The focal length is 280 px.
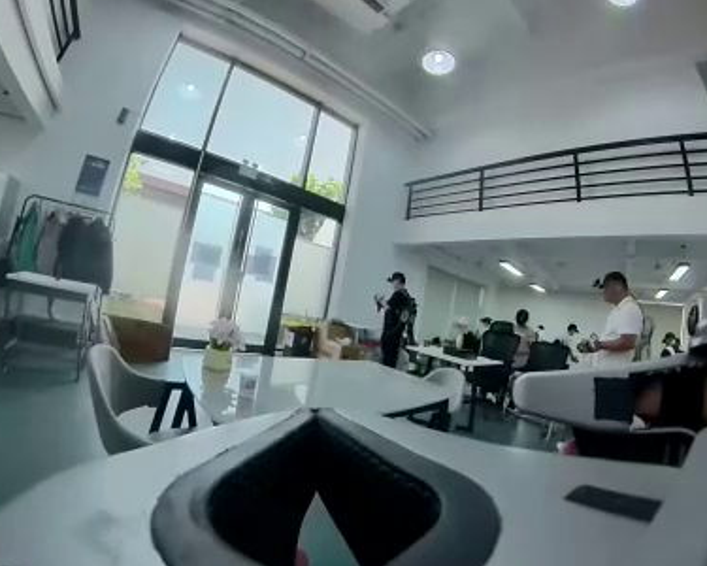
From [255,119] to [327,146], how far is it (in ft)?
4.471

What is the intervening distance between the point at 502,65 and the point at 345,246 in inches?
169.36

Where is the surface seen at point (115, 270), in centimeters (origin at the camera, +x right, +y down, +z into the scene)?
(-275.2, -12.1, 264.5)

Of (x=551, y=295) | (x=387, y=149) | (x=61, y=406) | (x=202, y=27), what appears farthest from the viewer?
(x=551, y=295)

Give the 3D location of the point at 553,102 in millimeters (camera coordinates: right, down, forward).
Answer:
(3124, -2651, 3512)

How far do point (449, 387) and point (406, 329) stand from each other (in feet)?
8.749

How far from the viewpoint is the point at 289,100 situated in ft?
13.324

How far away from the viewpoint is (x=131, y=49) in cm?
217.8

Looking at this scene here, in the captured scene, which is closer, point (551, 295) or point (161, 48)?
point (161, 48)

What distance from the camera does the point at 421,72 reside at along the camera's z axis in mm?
4636

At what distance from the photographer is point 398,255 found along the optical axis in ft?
17.833

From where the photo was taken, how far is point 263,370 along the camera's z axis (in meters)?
1.088

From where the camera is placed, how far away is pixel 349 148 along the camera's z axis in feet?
16.332

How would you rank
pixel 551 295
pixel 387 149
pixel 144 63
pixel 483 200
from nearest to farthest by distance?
pixel 144 63 → pixel 483 200 → pixel 387 149 → pixel 551 295

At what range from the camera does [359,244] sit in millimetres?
4790

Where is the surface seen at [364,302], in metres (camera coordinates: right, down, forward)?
(0.199, 0.342, 4.934)

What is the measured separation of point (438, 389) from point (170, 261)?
10.814ft

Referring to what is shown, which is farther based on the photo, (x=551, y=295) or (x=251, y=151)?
(x=551, y=295)

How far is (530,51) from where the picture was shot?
3636mm

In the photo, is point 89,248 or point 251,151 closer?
point 89,248

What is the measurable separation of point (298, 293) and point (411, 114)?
161.19 inches

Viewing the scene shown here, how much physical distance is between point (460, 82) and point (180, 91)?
16.052 ft

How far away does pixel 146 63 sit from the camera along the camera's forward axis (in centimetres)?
234.3
